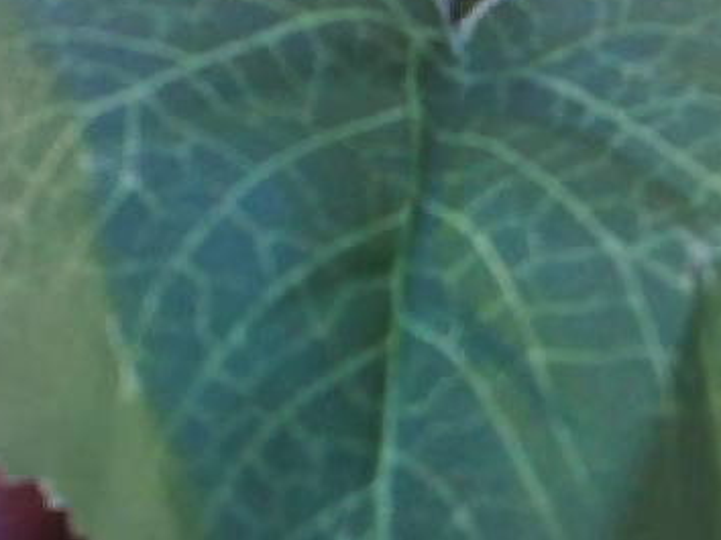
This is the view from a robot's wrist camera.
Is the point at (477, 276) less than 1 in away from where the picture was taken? nope
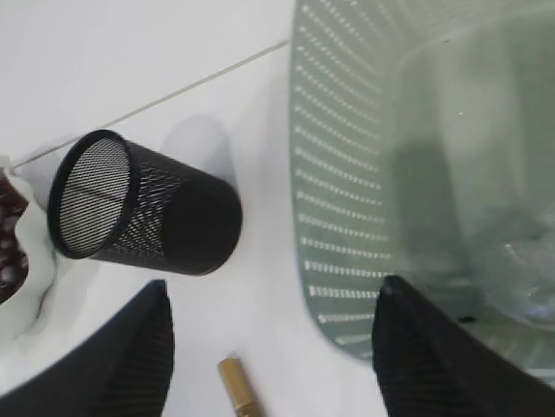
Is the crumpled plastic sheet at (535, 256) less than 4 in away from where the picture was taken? nope
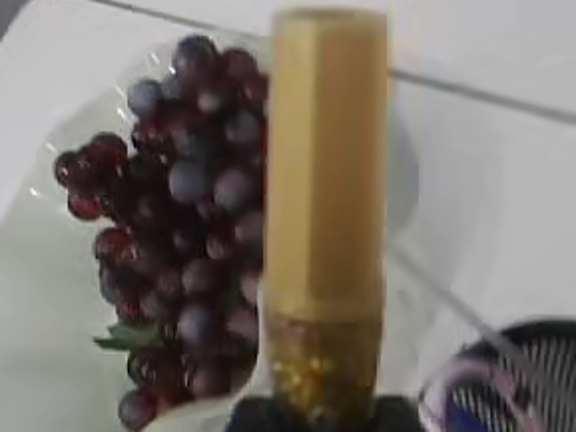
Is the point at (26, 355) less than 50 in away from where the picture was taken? yep
